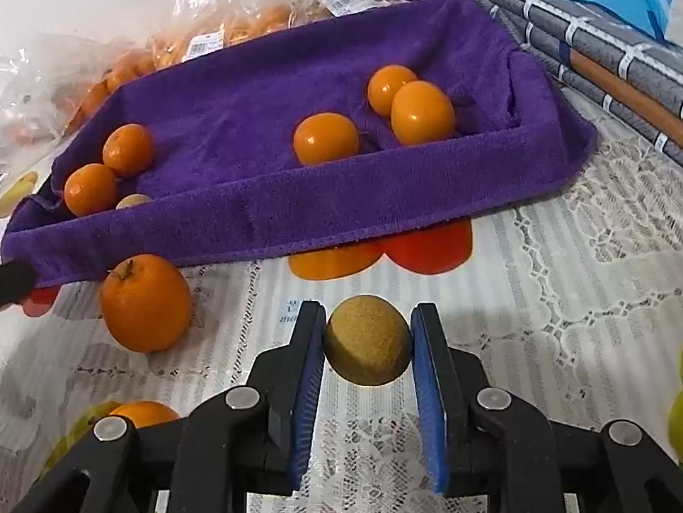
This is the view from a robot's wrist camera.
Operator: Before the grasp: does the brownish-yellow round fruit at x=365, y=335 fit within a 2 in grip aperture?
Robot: Yes
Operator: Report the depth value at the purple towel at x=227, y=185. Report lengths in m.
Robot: The purple towel at x=227, y=185 sits about 0.186 m away.
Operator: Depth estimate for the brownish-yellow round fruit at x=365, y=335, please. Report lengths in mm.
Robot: Roughly 104 mm from the viewpoint.
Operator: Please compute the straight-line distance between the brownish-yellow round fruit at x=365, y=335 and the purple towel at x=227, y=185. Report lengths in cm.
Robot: Straight line: 11.0 cm.
